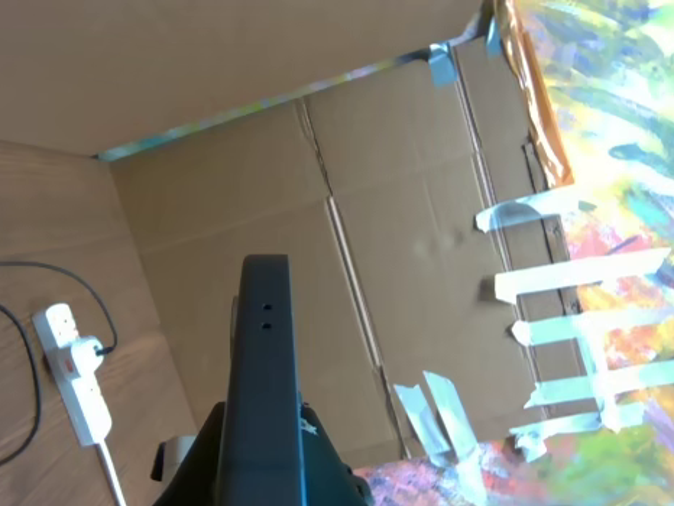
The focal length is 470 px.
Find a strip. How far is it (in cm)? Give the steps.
Location: (592, 269)
Endpoints: (494, 290), (666, 256)
Apparent size = √((666 - 494)² + (290 - 256)²) = 175 px
Real size ≈ 32.9 cm
Depth = focal length · real size / apparent size = 470 · 32.9 / 175 = 88.4 cm
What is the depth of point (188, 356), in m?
1.06
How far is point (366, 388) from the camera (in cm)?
101.2
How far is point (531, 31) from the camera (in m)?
0.89
